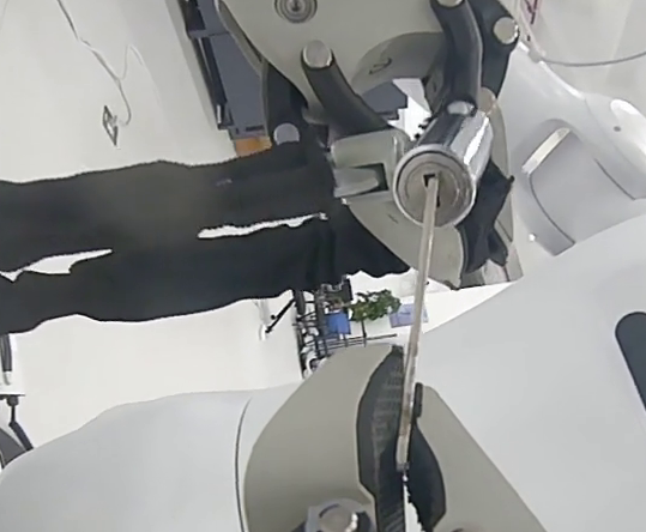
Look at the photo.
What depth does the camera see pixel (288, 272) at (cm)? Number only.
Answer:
23.8
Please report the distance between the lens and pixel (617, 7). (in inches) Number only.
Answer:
227.5
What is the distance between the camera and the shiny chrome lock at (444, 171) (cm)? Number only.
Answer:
13.2
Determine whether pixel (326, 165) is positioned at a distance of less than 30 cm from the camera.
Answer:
yes
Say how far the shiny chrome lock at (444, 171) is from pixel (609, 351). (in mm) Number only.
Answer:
241
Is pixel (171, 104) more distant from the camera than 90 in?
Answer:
yes
